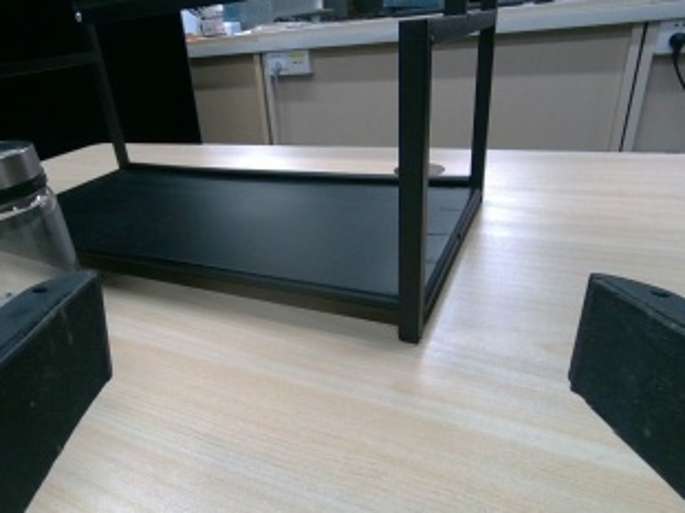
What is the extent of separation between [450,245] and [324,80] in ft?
3.428

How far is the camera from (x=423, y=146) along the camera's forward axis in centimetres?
12.3

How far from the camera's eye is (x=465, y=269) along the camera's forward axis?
0.197 metres

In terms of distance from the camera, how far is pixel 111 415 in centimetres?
12.8

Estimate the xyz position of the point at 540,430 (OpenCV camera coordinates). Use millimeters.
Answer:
(47, 42, 121)

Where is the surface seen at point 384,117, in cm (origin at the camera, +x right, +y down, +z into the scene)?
(9.6, -33.0, 115.2)

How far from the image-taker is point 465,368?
0.142 metres

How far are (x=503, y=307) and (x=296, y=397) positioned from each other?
3.16 inches

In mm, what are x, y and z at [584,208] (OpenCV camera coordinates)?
(119, -24, 250)

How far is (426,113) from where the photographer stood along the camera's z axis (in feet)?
0.390

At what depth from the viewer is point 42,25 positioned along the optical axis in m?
0.633

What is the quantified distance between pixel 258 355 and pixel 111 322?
0.063 m

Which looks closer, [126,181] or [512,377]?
[512,377]

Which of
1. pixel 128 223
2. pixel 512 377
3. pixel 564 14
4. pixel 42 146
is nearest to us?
pixel 512 377

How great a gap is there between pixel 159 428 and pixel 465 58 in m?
1.090

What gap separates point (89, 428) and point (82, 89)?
71.6cm

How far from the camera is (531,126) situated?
104.0 centimetres

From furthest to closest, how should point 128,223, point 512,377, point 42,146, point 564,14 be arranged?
point 564,14, point 42,146, point 128,223, point 512,377

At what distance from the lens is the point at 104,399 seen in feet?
0.438

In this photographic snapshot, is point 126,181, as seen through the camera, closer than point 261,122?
Yes

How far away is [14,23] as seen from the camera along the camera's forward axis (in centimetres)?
59.5

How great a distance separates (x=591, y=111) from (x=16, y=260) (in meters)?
1.079

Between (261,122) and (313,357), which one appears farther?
(261,122)
